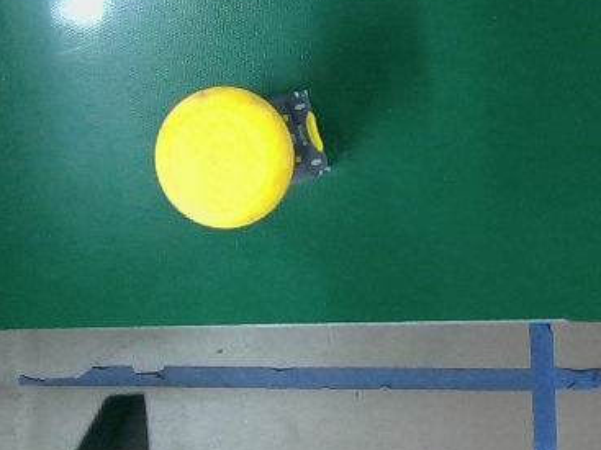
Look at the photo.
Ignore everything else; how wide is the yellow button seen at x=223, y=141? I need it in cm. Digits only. 3.9
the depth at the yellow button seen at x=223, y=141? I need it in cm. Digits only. 21.2
